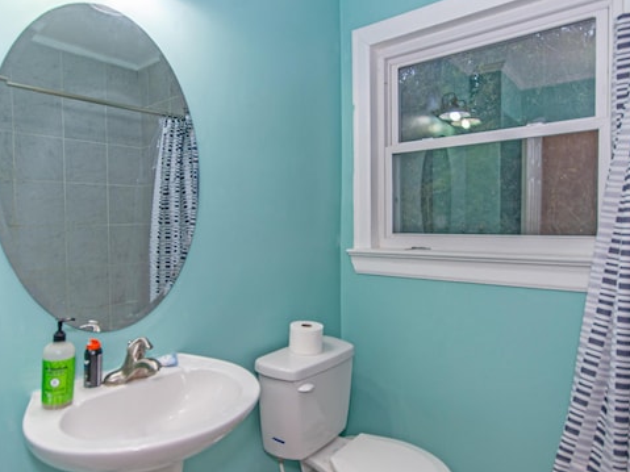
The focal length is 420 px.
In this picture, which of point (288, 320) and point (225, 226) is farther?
point (288, 320)

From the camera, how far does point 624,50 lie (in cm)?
115

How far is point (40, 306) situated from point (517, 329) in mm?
1508

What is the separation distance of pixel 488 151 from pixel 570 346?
0.75 meters

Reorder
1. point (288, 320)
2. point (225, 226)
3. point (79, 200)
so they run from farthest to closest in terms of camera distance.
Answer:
point (288, 320) > point (225, 226) > point (79, 200)

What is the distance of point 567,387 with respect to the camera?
57.6 inches

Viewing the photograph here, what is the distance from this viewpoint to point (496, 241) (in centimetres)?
167

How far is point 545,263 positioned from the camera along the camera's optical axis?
4.81ft

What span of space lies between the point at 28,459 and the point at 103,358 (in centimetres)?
27

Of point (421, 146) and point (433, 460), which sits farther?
point (421, 146)

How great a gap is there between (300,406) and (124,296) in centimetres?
71

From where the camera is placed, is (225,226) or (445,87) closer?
(225,226)

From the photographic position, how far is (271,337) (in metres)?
1.63

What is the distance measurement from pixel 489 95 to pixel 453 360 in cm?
105

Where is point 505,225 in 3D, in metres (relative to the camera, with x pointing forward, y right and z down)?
(1.67, 0.73, -0.04)

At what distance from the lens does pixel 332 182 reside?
191 centimetres

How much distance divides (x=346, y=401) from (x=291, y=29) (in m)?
1.51

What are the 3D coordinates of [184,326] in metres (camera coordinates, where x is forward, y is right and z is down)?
(1.32, -0.42, 0.29)

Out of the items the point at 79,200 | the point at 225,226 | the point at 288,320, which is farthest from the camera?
the point at 288,320

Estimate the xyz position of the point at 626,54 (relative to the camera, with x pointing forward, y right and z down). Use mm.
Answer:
(1144, 806, -473)

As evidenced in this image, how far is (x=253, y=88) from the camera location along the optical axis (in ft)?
5.01

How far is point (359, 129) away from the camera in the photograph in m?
1.87

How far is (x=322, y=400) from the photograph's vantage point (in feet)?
5.09
